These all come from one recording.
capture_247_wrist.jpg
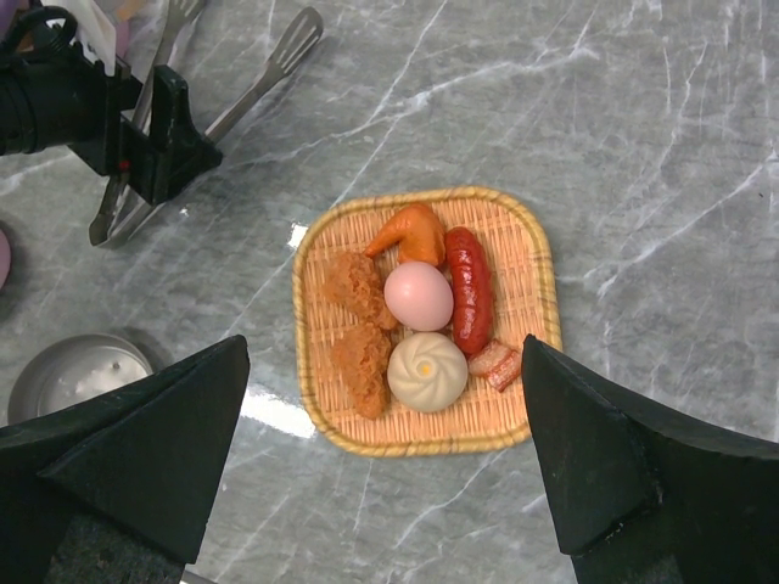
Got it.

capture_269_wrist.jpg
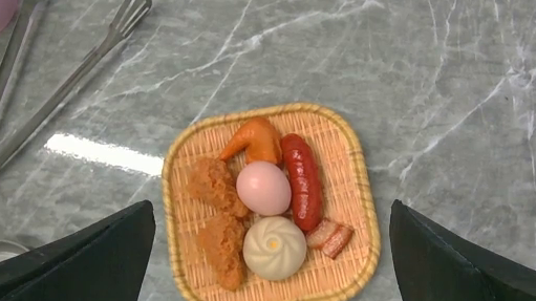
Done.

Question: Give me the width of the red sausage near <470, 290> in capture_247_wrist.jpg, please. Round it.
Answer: I'd put it at 3 centimeters.

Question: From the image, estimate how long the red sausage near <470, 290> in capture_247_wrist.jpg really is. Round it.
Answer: Estimated 9 centimeters.

